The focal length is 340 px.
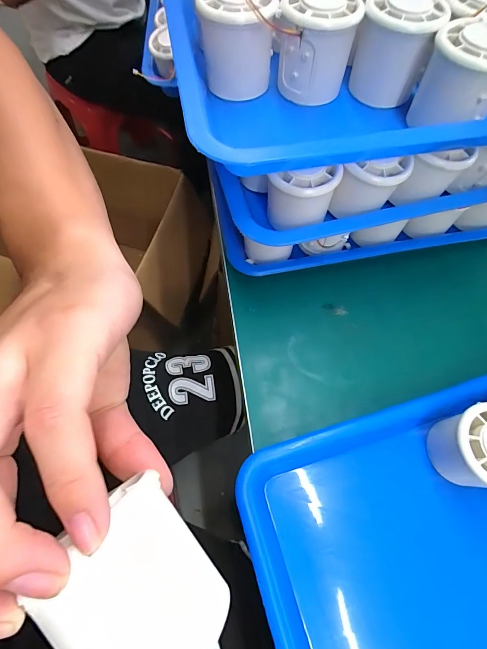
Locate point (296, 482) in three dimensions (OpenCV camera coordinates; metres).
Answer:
(0.042, 0.124, 0.272)

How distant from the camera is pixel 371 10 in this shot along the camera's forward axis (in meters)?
0.235

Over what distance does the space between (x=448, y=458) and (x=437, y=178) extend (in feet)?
0.732

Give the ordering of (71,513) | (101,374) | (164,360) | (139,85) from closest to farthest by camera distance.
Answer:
(71,513)
(101,374)
(164,360)
(139,85)

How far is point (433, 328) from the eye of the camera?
1.151 feet

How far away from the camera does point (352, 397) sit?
0.305 metres

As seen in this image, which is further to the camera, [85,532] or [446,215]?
[446,215]

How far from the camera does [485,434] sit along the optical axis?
0.233m

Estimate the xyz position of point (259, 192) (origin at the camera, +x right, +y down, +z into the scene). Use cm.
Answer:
(1.5, -12.3, 31.4)

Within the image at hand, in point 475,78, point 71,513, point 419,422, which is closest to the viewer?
point 71,513

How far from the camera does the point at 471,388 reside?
10.83 inches

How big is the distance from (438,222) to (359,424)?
9.16 inches

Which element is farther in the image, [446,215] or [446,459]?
[446,215]

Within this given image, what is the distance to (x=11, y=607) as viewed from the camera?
103 mm

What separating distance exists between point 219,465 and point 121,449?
85.0 cm

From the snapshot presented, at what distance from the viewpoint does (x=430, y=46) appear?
0.230 metres

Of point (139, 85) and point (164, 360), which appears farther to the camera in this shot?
point (139, 85)

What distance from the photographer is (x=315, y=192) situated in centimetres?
24.8

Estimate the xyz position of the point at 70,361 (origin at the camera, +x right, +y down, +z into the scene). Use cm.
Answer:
(-5.9, 1.2, 11.6)

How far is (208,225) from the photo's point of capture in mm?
894

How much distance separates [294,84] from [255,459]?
11.42 inches

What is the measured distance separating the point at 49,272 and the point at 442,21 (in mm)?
296

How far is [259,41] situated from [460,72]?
0.448 feet
